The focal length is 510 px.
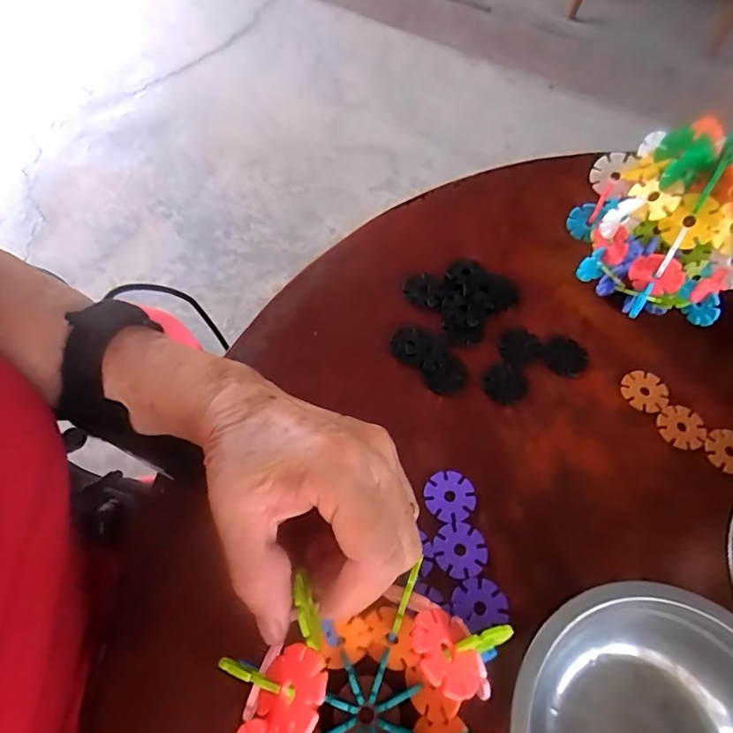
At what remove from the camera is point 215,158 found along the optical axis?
47.32 inches

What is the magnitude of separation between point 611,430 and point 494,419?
8.0cm

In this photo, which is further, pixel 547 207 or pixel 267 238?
pixel 267 238

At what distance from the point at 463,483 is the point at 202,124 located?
122.8 centimetres

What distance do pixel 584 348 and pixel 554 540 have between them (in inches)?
5.73

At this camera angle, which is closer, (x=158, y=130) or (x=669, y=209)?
(x=669, y=209)

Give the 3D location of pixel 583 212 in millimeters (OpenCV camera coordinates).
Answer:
(159, -113, 375)

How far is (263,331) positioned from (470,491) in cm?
18.2

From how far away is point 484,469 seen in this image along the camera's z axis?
329 millimetres

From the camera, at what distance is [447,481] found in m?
0.325

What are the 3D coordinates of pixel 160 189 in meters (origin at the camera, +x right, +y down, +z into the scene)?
(-0.476, -0.409, 1.177)

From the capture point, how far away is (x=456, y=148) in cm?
128.5

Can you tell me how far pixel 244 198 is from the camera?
1.176 m

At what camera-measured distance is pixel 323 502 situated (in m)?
0.189

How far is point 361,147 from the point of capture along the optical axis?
1.246 m

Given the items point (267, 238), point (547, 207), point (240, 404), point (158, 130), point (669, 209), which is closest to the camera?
point (240, 404)

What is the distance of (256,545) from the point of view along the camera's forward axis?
0.195m

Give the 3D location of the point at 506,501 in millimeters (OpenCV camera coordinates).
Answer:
(87, 84, 319)

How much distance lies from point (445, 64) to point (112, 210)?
96.0 cm

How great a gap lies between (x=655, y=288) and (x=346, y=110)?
1.169 meters

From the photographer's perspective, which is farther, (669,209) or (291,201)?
(291,201)

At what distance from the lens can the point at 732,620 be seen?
25.3cm

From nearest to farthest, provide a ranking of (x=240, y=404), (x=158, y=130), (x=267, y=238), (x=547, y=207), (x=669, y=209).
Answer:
(x=240, y=404), (x=669, y=209), (x=547, y=207), (x=267, y=238), (x=158, y=130)
